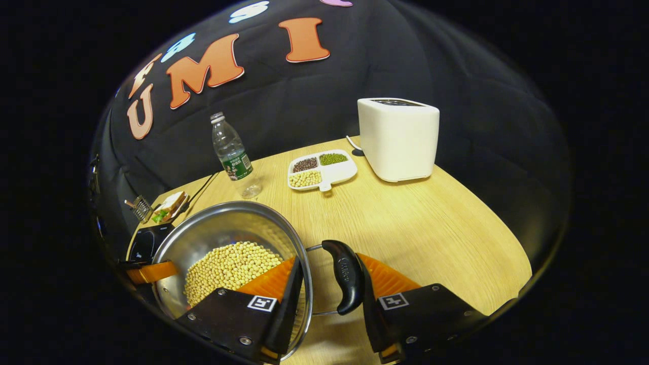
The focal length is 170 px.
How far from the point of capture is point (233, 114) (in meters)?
0.474

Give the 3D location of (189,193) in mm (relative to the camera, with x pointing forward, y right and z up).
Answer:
(421, -476, -28)

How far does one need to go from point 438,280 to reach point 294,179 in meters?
0.322

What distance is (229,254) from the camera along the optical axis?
193 mm

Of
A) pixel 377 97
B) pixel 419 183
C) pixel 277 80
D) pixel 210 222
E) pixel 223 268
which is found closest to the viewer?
pixel 223 268

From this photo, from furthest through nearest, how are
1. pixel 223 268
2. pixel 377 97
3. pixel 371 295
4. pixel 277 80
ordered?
1. pixel 377 97
2. pixel 277 80
3. pixel 223 268
4. pixel 371 295

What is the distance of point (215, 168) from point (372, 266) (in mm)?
705

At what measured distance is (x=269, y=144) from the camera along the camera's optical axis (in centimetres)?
58.3

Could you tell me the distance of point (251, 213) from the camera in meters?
0.190

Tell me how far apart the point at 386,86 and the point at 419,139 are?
47.6 cm

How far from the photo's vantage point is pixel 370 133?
11.33 inches

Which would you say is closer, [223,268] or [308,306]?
[308,306]

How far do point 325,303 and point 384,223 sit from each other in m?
0.144

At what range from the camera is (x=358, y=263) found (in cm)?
10.8

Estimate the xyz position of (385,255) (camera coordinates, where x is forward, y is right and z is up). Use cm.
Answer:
(17.2, 7.2, -9.6)

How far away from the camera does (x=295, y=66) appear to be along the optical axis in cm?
41.3

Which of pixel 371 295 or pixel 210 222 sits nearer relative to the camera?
pixel 371 295

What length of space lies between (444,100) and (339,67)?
0.494 m

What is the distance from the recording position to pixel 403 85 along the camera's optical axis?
50.0 centimetres

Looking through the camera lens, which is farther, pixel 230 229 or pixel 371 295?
pixel 230 229

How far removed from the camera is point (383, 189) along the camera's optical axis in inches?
10.95

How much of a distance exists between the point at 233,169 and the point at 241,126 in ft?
1.078

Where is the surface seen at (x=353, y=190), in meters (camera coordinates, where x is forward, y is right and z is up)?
(0.294, 0.051, -0.008)
